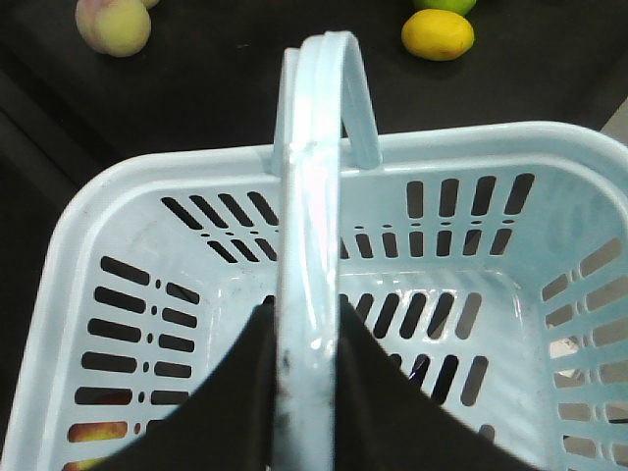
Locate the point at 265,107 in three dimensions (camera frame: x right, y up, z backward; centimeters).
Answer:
(-4.6, 13.0, -58.8)

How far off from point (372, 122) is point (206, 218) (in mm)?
137

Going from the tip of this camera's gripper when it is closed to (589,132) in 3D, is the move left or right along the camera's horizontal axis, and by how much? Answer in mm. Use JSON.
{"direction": "right", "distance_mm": 117}

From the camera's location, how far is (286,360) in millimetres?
99

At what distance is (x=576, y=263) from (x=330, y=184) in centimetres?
18.6

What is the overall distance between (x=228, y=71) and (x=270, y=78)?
0.055 metres

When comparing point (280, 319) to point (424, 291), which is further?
point (424, 291)

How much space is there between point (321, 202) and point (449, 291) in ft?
0.809

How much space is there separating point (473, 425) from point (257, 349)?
10.06 inches

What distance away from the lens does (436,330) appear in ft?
1.056

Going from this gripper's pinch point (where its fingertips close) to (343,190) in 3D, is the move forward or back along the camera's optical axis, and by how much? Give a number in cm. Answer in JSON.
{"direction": "forward", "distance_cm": 12.8}

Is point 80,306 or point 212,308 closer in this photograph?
point 80,306

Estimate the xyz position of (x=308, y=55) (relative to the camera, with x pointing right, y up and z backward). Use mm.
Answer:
(1, 42, -129)

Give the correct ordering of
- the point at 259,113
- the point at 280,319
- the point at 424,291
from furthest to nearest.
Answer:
the point at 259,113 → the point at 424,291 → the point at 280,319

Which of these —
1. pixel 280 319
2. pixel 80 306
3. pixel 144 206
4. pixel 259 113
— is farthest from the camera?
pixel 259 113

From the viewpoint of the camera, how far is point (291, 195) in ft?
0.363

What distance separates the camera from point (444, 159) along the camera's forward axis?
226 millimetres

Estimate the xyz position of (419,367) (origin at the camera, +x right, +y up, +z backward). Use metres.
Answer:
(0.075, -0.099, -0.317)

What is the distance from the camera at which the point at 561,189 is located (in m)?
0.222

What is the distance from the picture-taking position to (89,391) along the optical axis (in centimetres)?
25.2

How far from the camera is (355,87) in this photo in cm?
16.6

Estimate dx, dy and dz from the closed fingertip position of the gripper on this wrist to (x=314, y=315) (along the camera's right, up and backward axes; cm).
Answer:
(0.2, 0.9, 1.9)

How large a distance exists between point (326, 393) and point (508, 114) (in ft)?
1.785

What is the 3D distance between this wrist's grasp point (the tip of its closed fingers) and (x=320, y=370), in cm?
2.2

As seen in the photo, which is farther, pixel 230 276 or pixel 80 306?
pixel 230 276

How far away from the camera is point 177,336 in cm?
32.2

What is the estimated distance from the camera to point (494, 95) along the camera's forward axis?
1.896 feet
